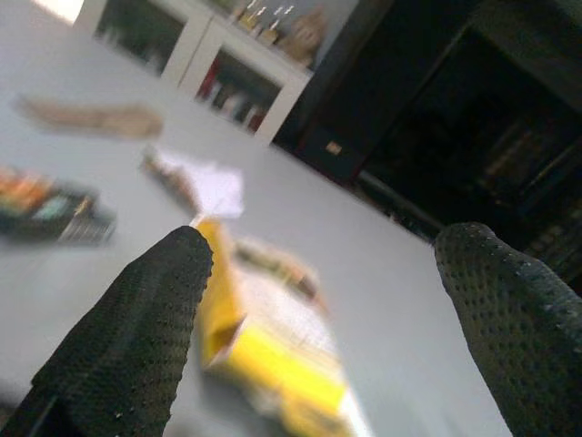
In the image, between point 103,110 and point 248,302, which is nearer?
point 248,302

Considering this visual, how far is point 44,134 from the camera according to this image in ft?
1.103

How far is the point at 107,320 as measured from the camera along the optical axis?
0.199ft

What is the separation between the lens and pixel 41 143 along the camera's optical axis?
32.0 cm

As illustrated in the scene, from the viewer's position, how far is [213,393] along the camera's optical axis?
0.665ft

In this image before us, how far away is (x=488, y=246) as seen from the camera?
82 mm

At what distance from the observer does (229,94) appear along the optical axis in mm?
1179

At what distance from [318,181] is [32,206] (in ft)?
2.006

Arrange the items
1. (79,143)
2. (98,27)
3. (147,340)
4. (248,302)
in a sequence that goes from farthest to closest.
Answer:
(98,27)
(79,143)
(248,302)
(147,340)

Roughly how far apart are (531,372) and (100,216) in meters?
0.265

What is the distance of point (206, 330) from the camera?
0.619 feet

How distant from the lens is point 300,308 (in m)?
0.258

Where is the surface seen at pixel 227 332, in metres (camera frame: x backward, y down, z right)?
(-0.179, 0.055, -0.032)

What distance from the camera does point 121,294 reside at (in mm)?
65

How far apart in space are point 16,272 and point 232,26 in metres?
1.076

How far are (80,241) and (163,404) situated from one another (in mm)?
212

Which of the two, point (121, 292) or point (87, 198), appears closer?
point (121, 292)

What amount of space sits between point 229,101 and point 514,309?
1214 mm

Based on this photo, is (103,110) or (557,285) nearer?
(557,285)

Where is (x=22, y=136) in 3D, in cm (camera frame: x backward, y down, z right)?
(-31.4, -7.1, -23.2)

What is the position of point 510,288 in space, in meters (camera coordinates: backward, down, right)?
(-0.071, 0.013, 0.042)

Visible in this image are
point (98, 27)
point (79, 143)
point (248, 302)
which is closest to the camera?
point (248, 302)

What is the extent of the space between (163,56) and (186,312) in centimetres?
121.4
